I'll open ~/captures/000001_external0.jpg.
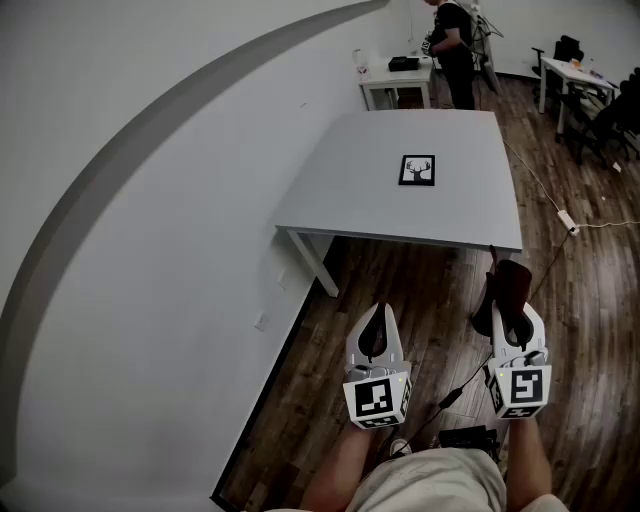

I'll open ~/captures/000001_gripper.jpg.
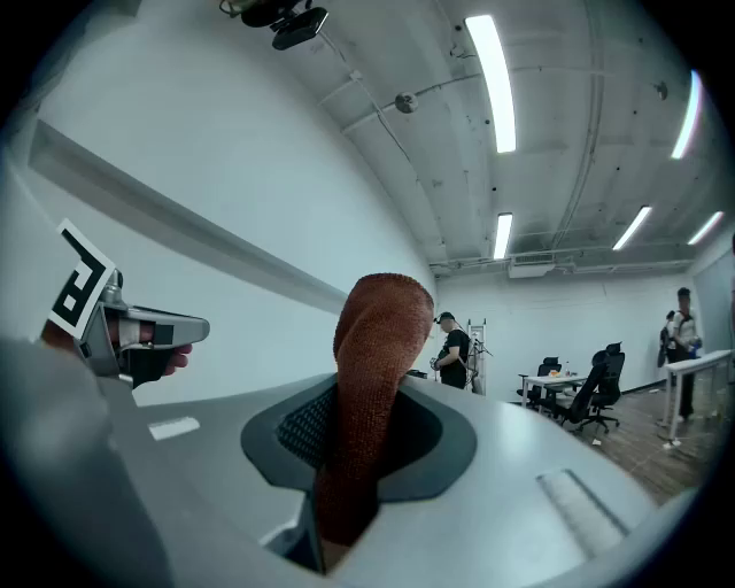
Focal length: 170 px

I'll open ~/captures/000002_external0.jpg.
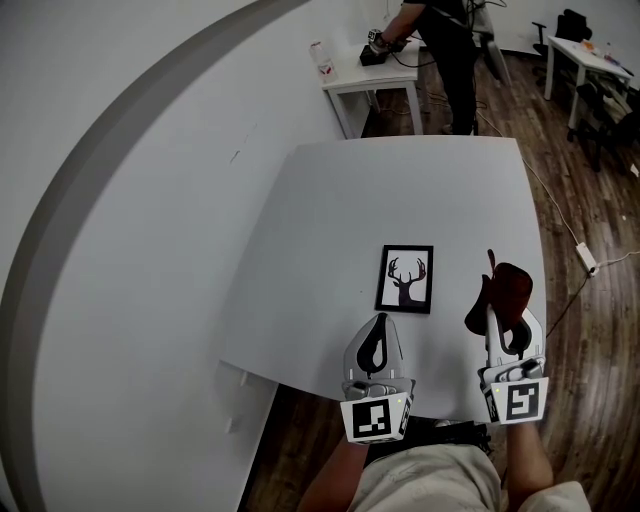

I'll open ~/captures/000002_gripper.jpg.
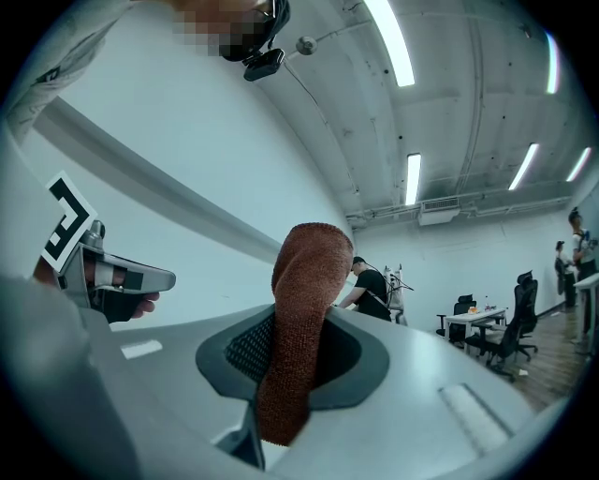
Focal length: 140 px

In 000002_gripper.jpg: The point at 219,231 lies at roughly 0.87 metres from the camera.
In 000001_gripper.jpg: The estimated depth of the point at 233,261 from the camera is 0.78 metres.
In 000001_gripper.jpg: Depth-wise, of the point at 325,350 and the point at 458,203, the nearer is the point at 325,350.
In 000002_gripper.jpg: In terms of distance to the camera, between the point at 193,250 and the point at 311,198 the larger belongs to the point at 311,198.
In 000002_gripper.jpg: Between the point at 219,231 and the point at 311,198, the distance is 1.28 metres.
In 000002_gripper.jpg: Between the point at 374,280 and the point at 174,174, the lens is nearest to the point at 174,174.
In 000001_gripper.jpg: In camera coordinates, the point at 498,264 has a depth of 3.41 metres.
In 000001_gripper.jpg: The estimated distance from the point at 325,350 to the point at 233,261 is 0.89 metres.
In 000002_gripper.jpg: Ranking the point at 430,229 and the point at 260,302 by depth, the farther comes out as the point at 430,229.
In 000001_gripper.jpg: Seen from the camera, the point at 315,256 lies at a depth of 1.11 metres.
